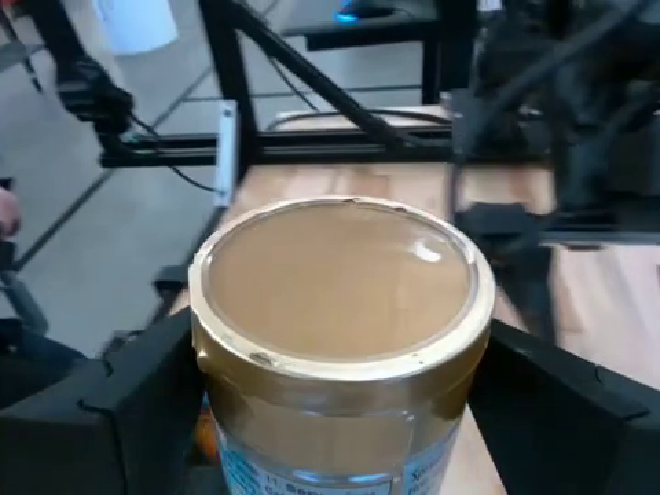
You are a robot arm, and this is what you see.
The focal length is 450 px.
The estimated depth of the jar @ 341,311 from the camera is 8.5 centimeters.
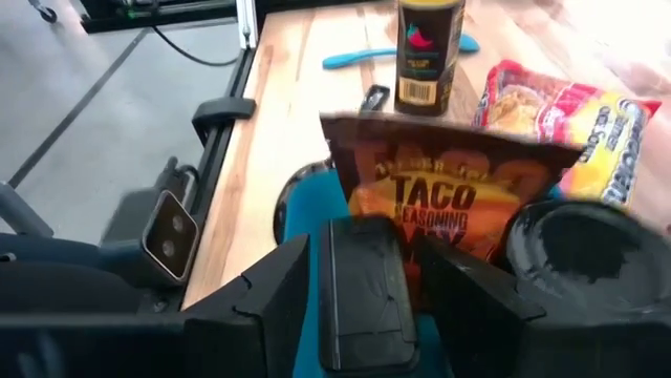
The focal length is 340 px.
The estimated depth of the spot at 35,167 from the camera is 167.3 centimeters.
